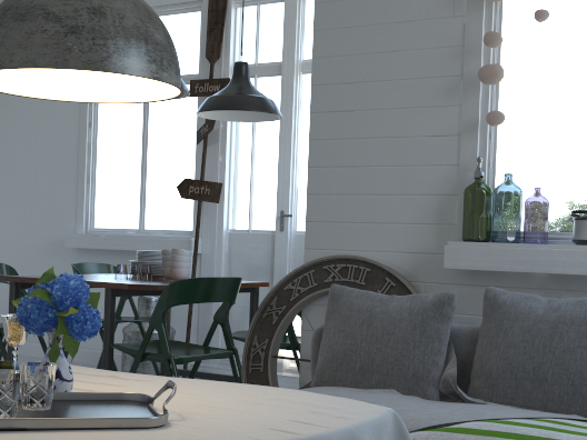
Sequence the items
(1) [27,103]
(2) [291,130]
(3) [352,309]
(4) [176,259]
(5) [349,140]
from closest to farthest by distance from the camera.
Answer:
(3) [352,309] → (5) [349,140] → (4) [176,259] → (2) [291,130] → (1) [27,103]

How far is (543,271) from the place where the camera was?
15.0ft

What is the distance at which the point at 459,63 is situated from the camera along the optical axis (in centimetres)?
500

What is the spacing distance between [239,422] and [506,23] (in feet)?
10.2

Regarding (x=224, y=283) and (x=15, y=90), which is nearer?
(x=15, y=90)

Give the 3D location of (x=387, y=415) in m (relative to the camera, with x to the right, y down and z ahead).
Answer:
(0.27, 0.55, 2.80)

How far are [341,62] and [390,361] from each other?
1.77 metres

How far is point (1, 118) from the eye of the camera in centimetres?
991

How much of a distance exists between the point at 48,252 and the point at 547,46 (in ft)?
19.7

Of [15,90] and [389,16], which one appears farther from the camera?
[389,16]

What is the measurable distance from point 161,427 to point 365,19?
338cm

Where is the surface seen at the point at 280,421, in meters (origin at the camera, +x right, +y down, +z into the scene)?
(-0.03, 0.52, 2.53)

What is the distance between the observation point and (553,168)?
4.81 m

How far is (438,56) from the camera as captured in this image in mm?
5054

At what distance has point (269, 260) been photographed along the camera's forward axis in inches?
327

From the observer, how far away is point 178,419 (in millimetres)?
2471

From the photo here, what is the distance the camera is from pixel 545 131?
15.9ft

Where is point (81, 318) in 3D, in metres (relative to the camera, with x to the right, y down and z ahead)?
(-0.58, 0.27, 2.65)

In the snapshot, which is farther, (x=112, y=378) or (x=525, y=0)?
(x=525, y=0)

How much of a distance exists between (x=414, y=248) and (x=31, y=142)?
569cm

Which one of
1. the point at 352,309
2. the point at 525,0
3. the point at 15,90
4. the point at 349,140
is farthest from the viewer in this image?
the point at 349,140

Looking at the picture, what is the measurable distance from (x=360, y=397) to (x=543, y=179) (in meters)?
1.49

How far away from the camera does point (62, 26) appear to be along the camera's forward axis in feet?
8.18
